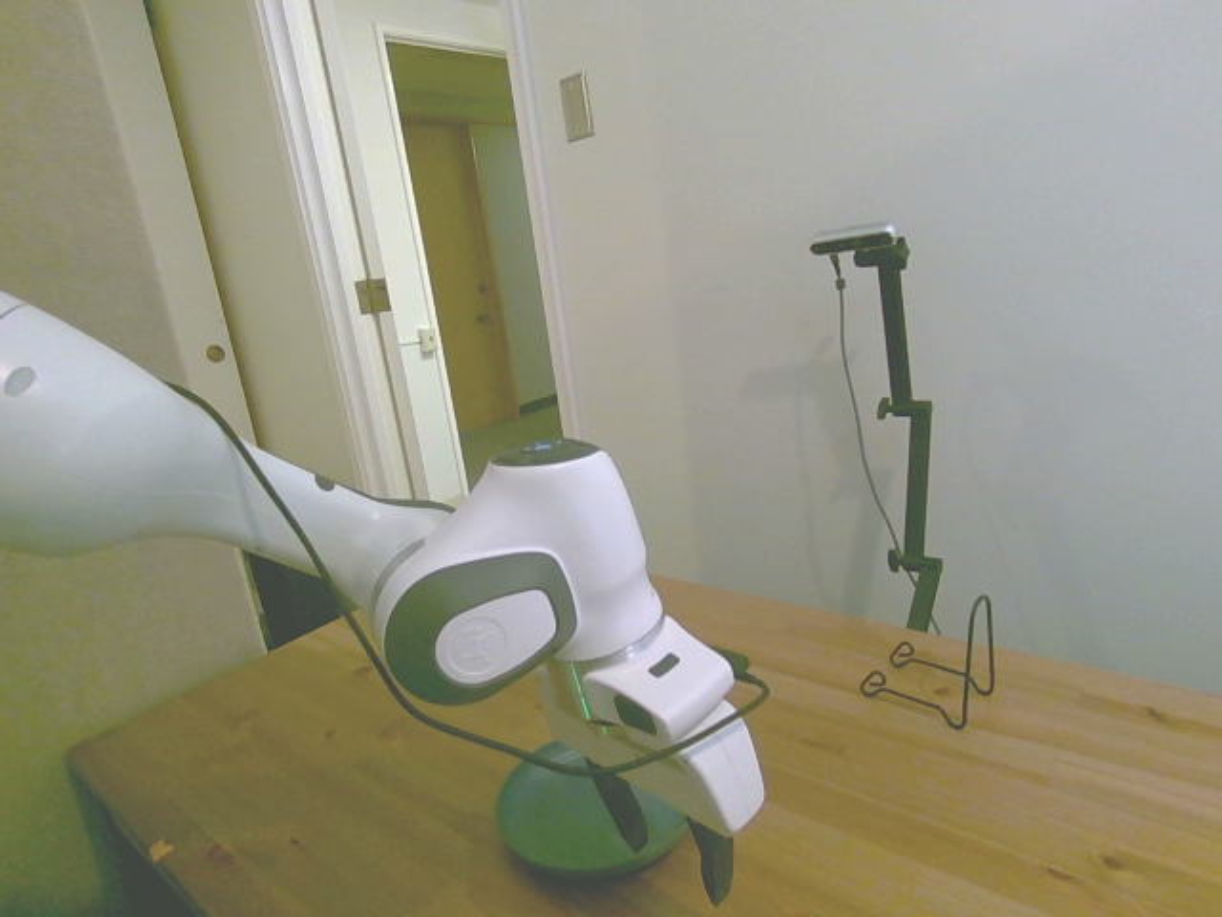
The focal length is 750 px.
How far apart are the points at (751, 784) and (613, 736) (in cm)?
10.5
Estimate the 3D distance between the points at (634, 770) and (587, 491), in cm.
21.3
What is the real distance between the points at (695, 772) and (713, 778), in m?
0.011
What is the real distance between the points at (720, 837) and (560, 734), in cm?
14.7
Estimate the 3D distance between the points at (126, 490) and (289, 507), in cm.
13.0
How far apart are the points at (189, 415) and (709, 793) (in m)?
0.361
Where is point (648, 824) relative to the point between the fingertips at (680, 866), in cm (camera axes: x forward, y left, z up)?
3.2, 2.3, 1.6
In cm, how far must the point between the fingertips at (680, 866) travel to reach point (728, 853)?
6.7
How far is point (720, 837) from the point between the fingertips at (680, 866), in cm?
8.2
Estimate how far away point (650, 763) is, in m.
0.501
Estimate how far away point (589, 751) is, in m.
0.566
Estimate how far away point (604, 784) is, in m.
0.586
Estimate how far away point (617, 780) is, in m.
0.579
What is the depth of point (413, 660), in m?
0.411
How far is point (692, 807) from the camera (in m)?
0.481
